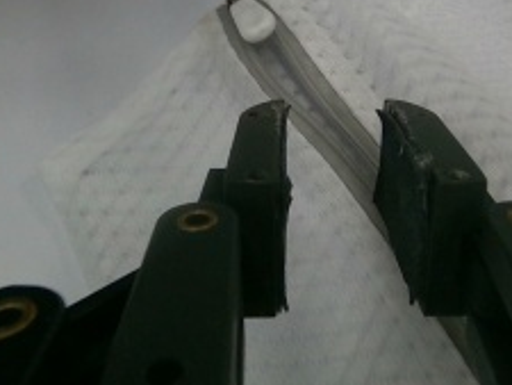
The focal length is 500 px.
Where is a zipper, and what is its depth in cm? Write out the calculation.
Location: (271, 53)
Opposite edges: (299, 126), (339, 96)
Size in pixels = sqrt((339 - 299)**2 + (126 - 96)**2) = 50 px
Actual size ~ 1.5 cm
Distance from the camera = focal length * actual size / size in pixels = 500 * 1.5 / 50 = 15.0 cm
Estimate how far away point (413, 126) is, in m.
0.086
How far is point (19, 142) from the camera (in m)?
0.171
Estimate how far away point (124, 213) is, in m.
0.150
